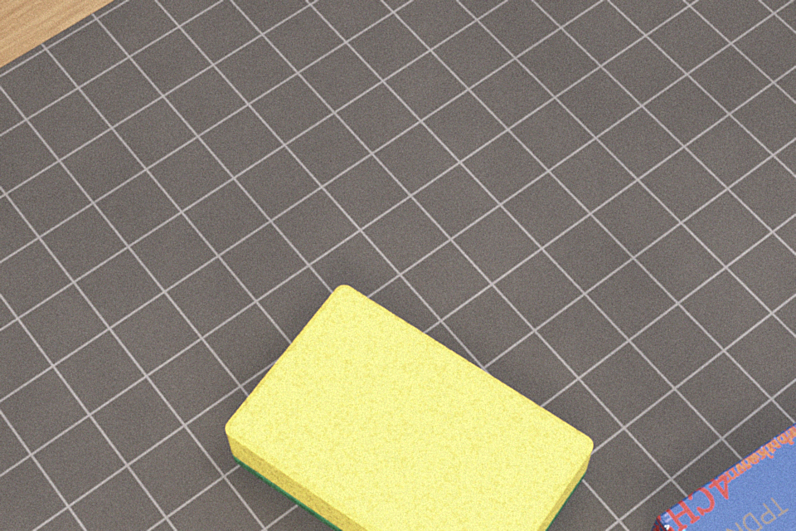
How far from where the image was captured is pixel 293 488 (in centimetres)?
51.2

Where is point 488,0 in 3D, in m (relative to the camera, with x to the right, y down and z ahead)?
(0.037, -0.108, 0.627)

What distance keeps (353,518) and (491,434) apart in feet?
0.174

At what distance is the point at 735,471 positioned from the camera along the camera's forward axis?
503 mm

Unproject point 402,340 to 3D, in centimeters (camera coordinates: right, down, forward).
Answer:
(0.2, 2.5, 52.4)

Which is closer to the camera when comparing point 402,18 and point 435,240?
point 435,240

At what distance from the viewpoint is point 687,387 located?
1.793ft

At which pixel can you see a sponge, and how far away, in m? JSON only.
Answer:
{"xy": [401, 432], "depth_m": 0.508}

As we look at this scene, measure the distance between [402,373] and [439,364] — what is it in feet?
0.042

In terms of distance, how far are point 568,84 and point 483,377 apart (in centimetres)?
14.7

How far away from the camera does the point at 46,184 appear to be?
1.928 ft

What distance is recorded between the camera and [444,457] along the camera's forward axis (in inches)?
19.83

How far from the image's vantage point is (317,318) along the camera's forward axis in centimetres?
52.8

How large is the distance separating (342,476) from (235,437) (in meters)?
0.038

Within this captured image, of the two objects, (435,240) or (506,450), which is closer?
(506,450)

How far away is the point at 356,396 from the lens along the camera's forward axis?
0.514 meters

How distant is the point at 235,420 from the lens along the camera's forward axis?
0.510 metres

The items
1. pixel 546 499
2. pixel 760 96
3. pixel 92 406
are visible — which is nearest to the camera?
pixel 546 499
